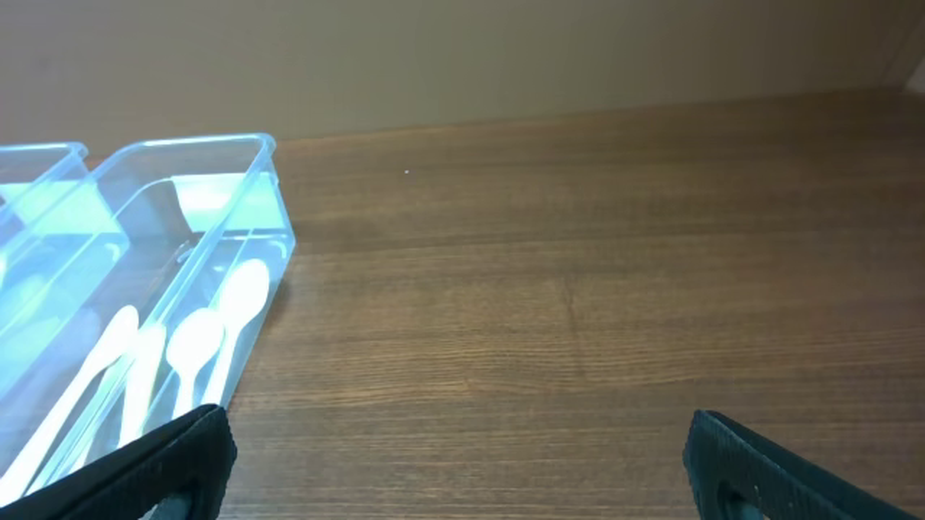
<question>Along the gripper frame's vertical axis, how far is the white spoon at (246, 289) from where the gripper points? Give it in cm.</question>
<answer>down: 9.9 cm</answer>
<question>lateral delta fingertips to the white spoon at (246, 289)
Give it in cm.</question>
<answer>left: 16.4 cm</answer>
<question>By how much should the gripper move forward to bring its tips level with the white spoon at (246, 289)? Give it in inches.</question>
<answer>roughly 9.6 in</answer>
